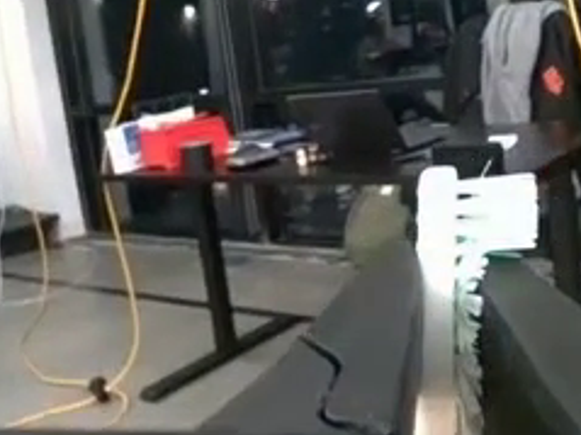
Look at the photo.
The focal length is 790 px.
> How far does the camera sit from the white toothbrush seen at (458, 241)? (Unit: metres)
Maybe 0.101 metres.
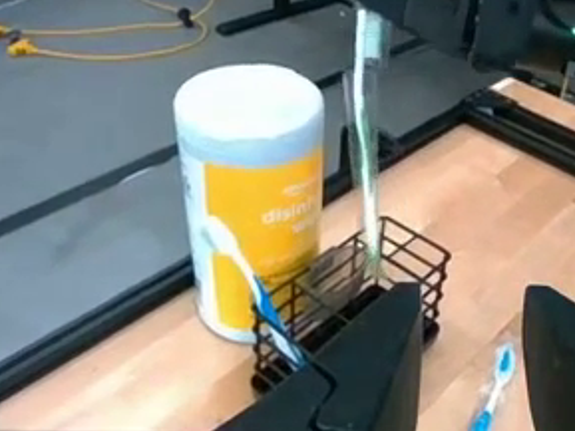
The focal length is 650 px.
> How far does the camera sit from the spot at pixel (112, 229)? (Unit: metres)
Maybe 1.991 metres.
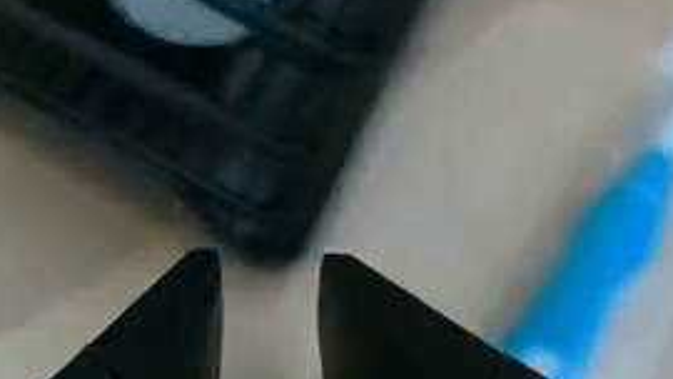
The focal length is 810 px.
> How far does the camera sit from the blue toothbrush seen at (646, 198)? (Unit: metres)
Maybe 0.151 metres.
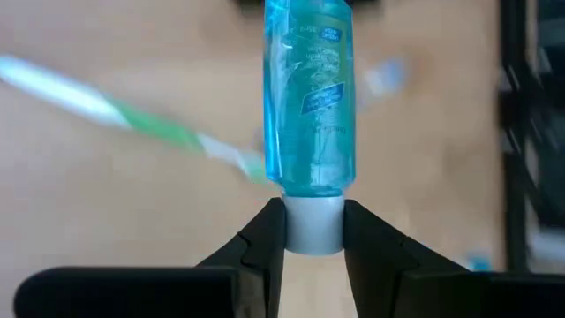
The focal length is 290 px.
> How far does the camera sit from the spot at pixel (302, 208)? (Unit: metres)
Maybe 0.095 metres.
